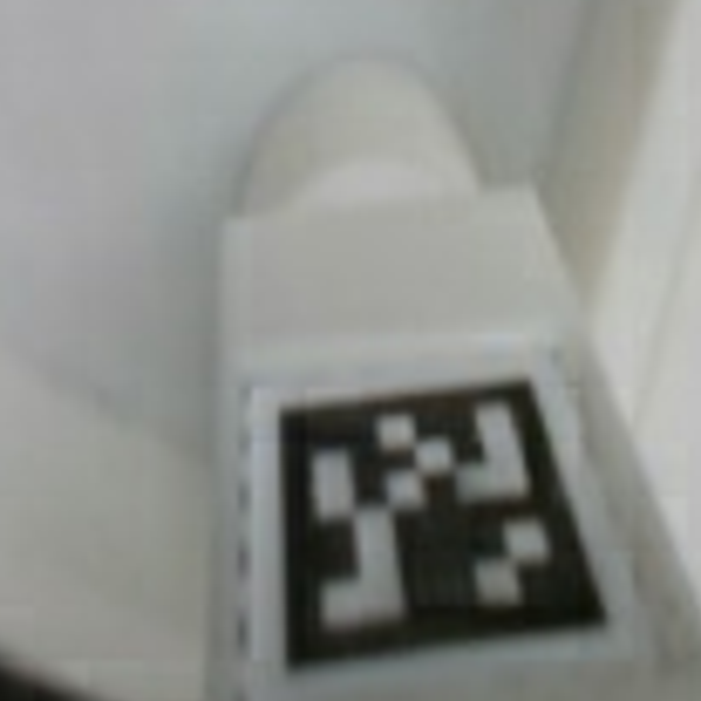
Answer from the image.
How far is the point at [112, 78] from me, looking through this camera?
(A) 10.4 in (B) 21.3 in (C) 2.5 in (D) 5.1 in
D

How far is the point at [187, 697] from me, looking through this camera?
(A) 2.4 in (B) 4.7 in
B

How far is the point at [146, 248] from me, looking through this camera?
(A) 8.9 in (B) 5.3 in (C) 14.9 in
B

How far is the point at [670, 486] from me, looking through this camera?
(A) 6.9 in (B) 4.5 in (C) 10.5 in
B

How far is the point at [200, 296] from me, looking through this camera?
(A) 3.6 in (B) 2.4 in (C) 5.4 in
C

How far is the point at [30, 289] from me, looking through this camera?
(A) 2.5 in (B) 5.3 in
B

How far off is the point at [166, 445] from whoever took this picture?
(A) 2.7 in (B) 5.5 in
B

How long would a straight line from the point at [166, 445] to the point at [146, 248] be?
0.6 in.

